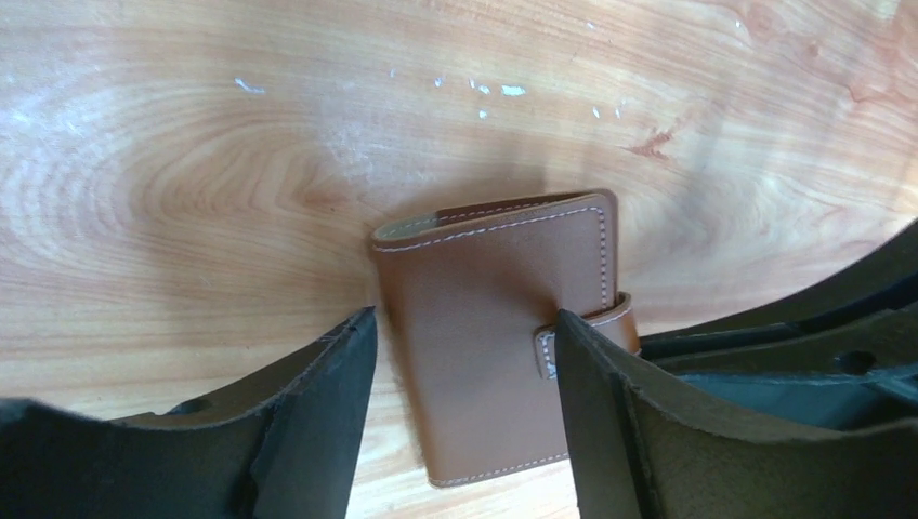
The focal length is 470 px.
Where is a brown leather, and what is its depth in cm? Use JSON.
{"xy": [492, 264], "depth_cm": 13.8}
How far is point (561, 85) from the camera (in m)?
0.161
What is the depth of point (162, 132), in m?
0.110
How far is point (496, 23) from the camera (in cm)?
14.2
